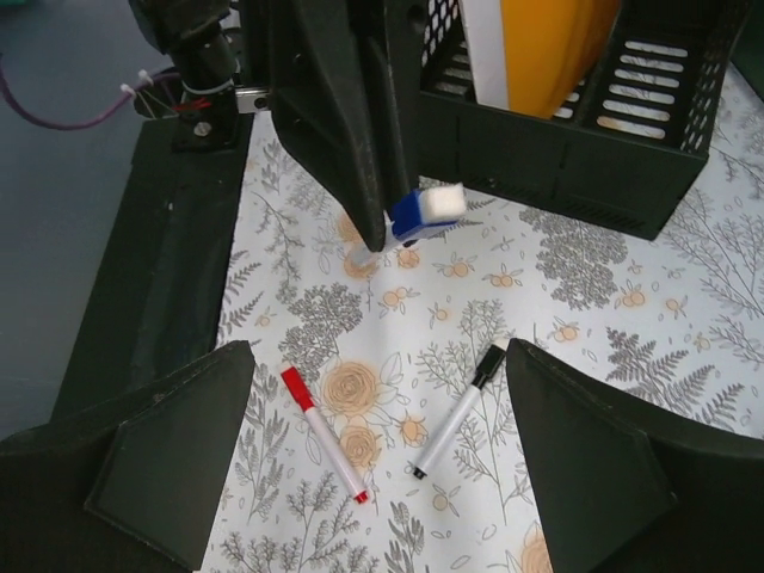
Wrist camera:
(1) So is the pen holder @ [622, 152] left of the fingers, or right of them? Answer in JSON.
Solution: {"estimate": "right"}
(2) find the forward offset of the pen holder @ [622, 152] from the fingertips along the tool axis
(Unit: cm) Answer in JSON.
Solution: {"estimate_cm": 19.3}
